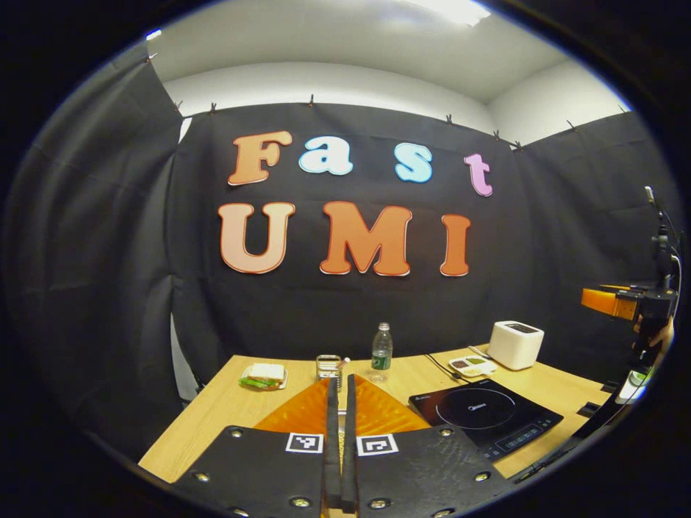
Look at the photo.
Operator: If you stretched a string from point (x=271, y=242) straight to point (x=319, y=108), how long would it be (meters)? No need to be exact. Digits only.
Robot: 0.78
Operator: distance from camera to point (x=154, y=316) (meters)? No need to be exact. Digits only.
Robot: 0.65
Operator: Please determine how far apart point (x=455, y=395) and point (x=188, y=388) are. (in meters) No need to be exact. Digits only.
Robot: 1.07
Operator: Is point (x=455, y=395) or point (x=271, y=242) the nearer one?
Robot: point (x=455, y=395)
